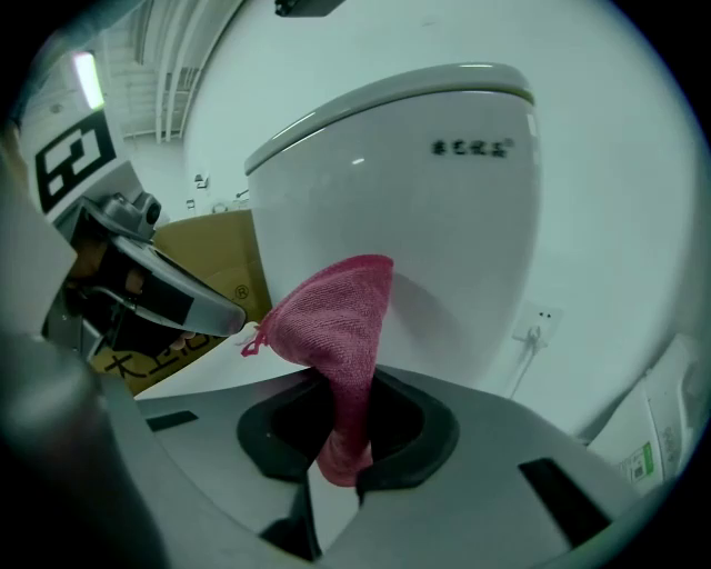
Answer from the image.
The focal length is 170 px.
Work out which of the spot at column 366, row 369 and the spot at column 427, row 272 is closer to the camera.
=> the spot at column 366, row 369
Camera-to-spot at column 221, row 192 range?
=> around 86.3 centimetres
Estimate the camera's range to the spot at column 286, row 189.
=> around 17.3 centimetres
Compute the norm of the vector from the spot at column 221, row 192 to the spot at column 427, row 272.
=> around 132.9 centimetres
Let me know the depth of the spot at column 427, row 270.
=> around 11.5 centimetres
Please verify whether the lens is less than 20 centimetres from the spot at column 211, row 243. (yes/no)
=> no
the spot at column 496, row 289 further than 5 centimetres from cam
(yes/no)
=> yes
